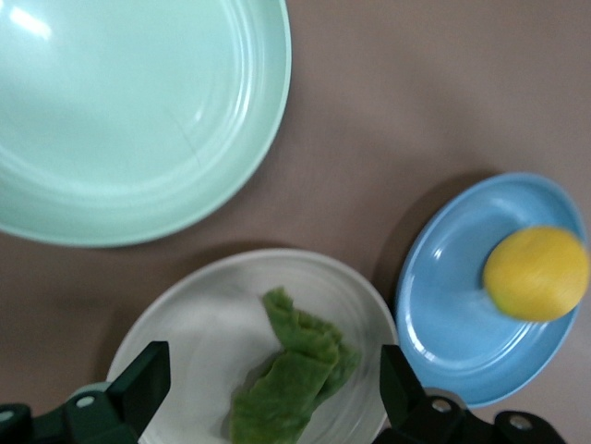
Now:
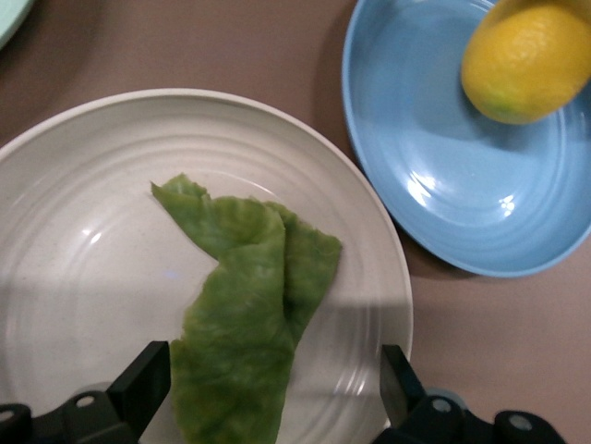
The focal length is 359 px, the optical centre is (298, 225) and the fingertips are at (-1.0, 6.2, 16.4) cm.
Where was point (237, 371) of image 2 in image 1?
[275, 421]
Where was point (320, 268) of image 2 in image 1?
[346, 372]
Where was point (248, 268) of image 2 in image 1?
[306, 371]
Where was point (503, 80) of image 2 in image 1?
[509, 297]
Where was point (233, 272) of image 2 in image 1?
[295, 365]
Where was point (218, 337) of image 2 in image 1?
[271, 400]
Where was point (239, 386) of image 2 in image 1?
[273, 430]
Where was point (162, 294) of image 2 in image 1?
[243, 357]
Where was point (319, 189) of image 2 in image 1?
[361, 317]
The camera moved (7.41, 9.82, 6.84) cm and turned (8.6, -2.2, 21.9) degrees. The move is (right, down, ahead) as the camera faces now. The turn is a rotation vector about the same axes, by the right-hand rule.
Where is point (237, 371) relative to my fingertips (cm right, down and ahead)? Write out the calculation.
In image 1: (275, 421)
Lens distortion: small
Without the rotation = (275, 421) rotated by (-8.6, 2.2, -21.9) degrees = (380, 488)
Parallax in x = 380 − 237 = 143 px
Pixels from centre = 380 − 298 = 82 px
Depth = (focal length × move right − pixels from centre × move ahead) / parallax = (359 × 7.41 − 82 × 6.84) / 143 = (2660.19 − 560.88) / 143 = 2099.31 / 143 = 14.7 cm
Right of the camera = (x − centre x) × depth / focal length = (237 − 298) × 14.7 / 359 = -2.5 cm
Down from the camera = (y − centre y) × depth / focal length = (371 − 225) × 14.7 / 359 = 6.0 cm
From the fingertips = (right, down, depth) − fingertips = (-2.5, 6.0, 14.7) − (-1.0, 6.2, 16.4) = (-1.5, -0.2, -1.7) cm
Would the fingertips close on that exact spot? yes
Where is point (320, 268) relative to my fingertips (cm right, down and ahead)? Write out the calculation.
In image 1: (346, 372)
Lens distortion: small
Without the rotation = (346, 372) rotated by (-8.6, 2.2, -21.9) degrees = (430, 405)
Parallax in y = 405 − 268 = 137 px
Pixels from centre = 405 − 225 = 180 px
Depth = (focal length × move down − pixels from centre × move ahead) / parallax = (359 × 9.82 − 180 × 6.84) / 137 = (3525.38 − 1231.2) / 137 = 2294.18 / 137 = 16.7 cm
Right of the camera = (x − centre x) × depth / focal length = (320 − 298) × 16.7 / 359 = 1.0 cm
Down from the camera = (y − centre y) × depth / focal length = (268 − 225) × 16.7 / 359 = 2.0 cm
From the fingertips = (right, down, depth) − fingertips = (1.0, 2.0, 16.7) − (-1.0, 6.2, 16.4) = (2.0, -4.2, 0.3) cm
Would the fingertips close on that exact spot? no
